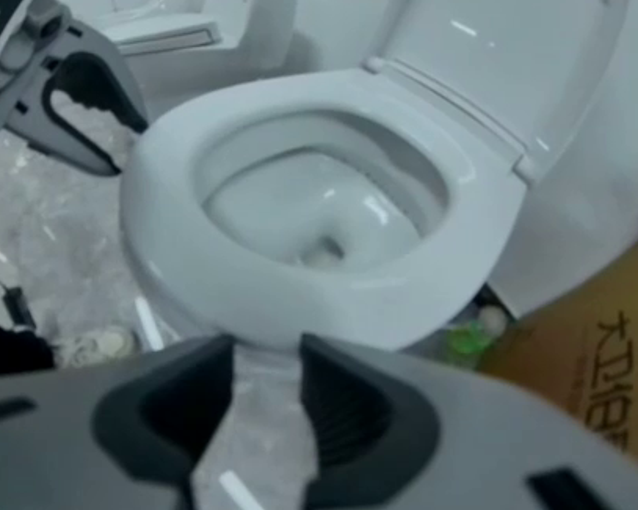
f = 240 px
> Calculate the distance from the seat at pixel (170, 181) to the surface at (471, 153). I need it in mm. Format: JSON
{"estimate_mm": 394}
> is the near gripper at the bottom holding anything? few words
No, nothing between its jaws
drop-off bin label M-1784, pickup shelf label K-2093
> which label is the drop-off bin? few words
M-1784
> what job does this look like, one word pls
Cleaning
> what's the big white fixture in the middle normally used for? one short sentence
It's a toilet, used for disposing of human waste.
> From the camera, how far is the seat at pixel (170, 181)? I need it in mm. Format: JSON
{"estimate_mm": 143}
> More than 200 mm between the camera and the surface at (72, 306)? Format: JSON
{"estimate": true}
